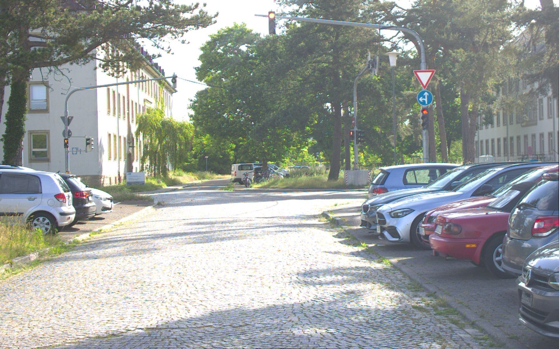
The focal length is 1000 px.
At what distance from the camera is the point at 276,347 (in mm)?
8250

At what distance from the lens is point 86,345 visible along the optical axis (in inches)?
338

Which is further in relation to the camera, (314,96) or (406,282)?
(314,96)

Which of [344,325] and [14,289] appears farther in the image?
[14,289]

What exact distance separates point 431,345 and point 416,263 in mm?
7040

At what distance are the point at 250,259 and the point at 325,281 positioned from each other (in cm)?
312

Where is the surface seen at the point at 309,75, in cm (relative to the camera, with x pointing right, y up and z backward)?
(199, 603, -6335)

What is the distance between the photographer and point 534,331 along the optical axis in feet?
27.2

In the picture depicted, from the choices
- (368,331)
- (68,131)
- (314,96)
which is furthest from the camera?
(68,131)

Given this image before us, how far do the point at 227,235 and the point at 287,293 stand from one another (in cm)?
975

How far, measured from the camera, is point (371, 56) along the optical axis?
206 ft

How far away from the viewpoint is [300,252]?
56.7 ft

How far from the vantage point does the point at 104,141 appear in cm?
7073

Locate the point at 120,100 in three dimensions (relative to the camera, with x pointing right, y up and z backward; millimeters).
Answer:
(-12235, 5470, -77545)

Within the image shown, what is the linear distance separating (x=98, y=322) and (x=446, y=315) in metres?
3.57

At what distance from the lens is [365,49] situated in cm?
6060

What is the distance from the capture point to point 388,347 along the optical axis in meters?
8.32

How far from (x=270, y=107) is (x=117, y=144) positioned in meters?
12.1

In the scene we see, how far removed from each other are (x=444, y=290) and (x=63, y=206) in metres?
11.8

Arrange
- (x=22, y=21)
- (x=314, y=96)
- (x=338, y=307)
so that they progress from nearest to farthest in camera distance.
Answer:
1. (x=338, y=307)
2. (x=22, y=21)
3. (x=314, y=96)

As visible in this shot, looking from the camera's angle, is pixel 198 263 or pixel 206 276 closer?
pixel 206 276

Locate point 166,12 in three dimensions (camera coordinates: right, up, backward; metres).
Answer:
(-4.56, 6.45, -40.80)

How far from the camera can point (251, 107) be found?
76931mm
